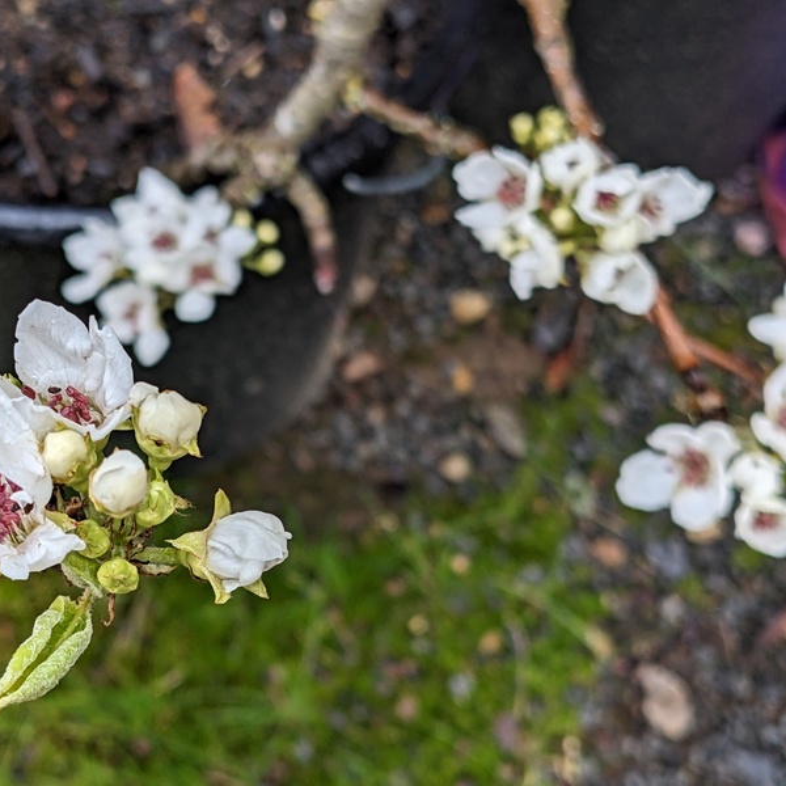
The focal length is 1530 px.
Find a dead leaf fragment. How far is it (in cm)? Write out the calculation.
Position in the image: (666, 701)
Edges: (647, 663), (683, 736)
Apparent size = sqrt((683 - 647)^2 + (736 - 663)^2) = 81 px
Physical size ≈ 3.0 cm
Depth = focal length * physical size / apparent size = 1530 * 3.0 / 81 = 56.7 cm
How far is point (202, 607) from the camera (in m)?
0.574
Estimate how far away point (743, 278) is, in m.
0.635
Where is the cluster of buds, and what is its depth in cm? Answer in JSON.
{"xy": [70, 486], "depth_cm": 29.8}
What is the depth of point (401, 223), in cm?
65.1
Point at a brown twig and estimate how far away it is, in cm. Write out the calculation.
Position in the image: (418, 125)
Edges: (351, 97), (484, 149)
Apparent size = sqrt((484 - 351)^2 + (149 - 97)^2) = 143 px
Physical size ≈ 3.6 cm
Depth = focal length * physical size / apparent size = 1530 * 3.6 / 143 = 38.5 cm
